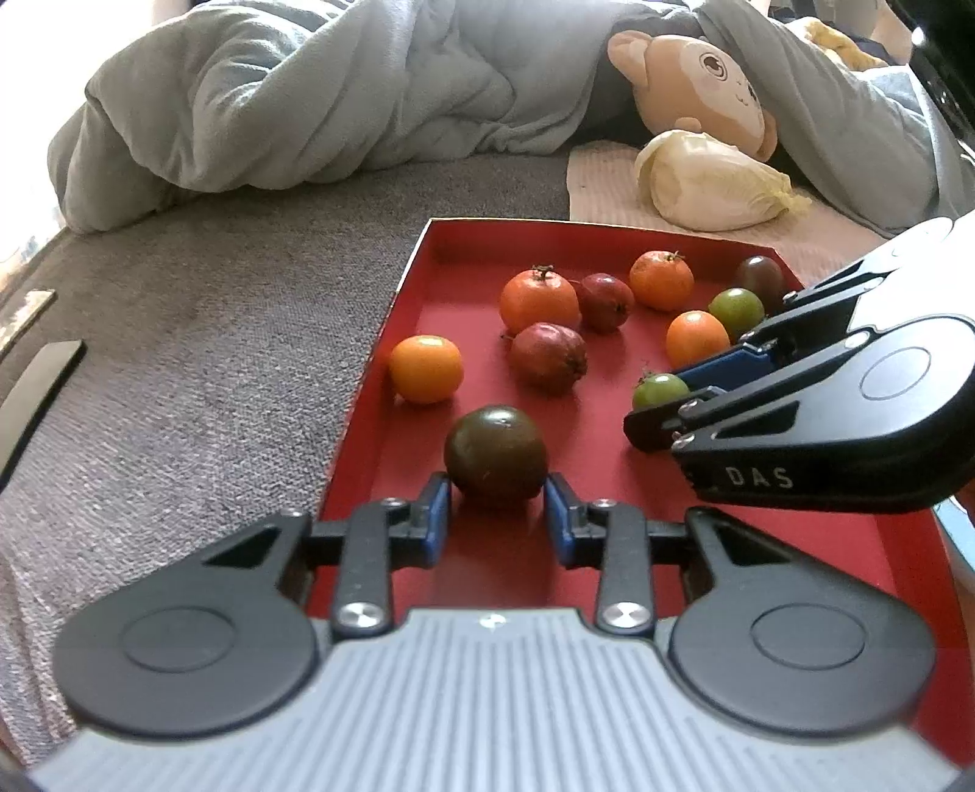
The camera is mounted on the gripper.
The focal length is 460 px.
- How far is the dark brown-green tomato at (x=495, y=454) located from the red tray at (x=427, y=305) (inches)?
- Approx. 5.4 inches.
- Which has the lower depth value, the pale cabbage at (x=713, y=183) or the dark brown-green tomato at (x=495, y=454)?
- The dark brown-green tomato.
- Judging by the image, how wide do you think the dark brown-green tomato at (x=495, y=454) is (inches)?
- Approx. 1.4 inches.
- Can you tell me whether the plush monkey at (x=701, y=80) or the red tray at (x=427, y=305) is closer to the camera?
- The red tray.
- The grey blanket at (x=293, y=104) — depth (inches)?
- Approx. 11.7 inches.
